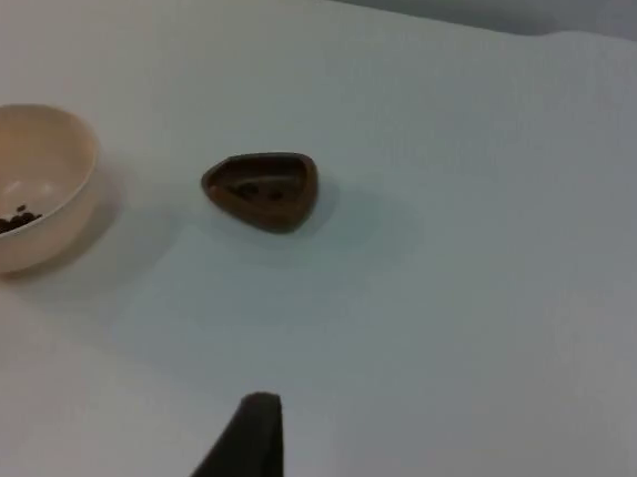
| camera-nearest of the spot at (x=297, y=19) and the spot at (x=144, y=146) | spot at (x=144, y=146) |
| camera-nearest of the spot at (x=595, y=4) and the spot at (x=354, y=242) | spot at (x=354, y=242) |
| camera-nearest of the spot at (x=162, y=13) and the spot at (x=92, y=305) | spot at (x=92, y=305) |
